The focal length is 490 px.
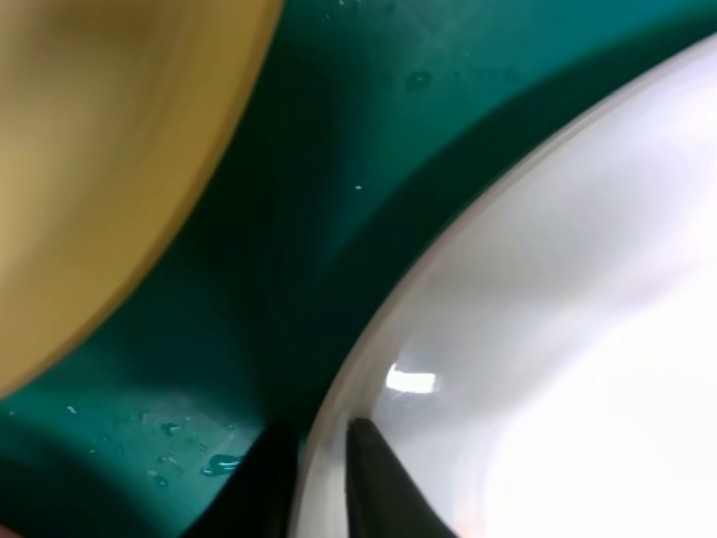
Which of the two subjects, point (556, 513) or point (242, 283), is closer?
point (242, 283)

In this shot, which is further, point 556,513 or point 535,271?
point 556,513

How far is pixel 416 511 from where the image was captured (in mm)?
61

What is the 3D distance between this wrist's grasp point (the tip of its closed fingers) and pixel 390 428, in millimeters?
15

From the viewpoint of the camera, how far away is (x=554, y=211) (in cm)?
8.9

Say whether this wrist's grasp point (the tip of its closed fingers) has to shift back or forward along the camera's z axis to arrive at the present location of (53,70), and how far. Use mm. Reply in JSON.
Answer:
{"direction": "back", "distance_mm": 29}

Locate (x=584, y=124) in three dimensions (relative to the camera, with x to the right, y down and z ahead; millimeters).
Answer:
(38, -24, 84)

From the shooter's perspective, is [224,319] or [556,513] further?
[556,513]

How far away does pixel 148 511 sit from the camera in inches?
3.86

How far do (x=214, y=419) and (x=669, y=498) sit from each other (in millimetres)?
108

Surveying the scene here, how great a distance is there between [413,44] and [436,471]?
8.5cm

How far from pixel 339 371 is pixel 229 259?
30mm

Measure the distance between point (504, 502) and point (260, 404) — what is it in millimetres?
63

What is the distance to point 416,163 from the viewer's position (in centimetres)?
8.1

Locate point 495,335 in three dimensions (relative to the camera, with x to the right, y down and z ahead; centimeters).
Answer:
(2.7, 1.3, 9.7)

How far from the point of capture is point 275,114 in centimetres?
7.5

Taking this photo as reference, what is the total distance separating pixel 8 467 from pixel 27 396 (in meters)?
0.018

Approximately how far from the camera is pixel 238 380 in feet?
0.293

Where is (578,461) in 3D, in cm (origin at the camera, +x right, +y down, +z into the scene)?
(4.9, 4.3, 11.2)

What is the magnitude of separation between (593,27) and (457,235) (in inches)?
1.50

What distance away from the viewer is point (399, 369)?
0.095m

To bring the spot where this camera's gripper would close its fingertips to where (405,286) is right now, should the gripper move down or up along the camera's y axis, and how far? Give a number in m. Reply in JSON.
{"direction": "up", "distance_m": 0.031}

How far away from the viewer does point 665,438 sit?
0.370 ft

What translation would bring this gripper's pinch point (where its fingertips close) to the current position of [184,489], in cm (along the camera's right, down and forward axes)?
(-2.8, 1.1, 0.2)

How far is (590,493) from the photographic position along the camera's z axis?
0.382ft
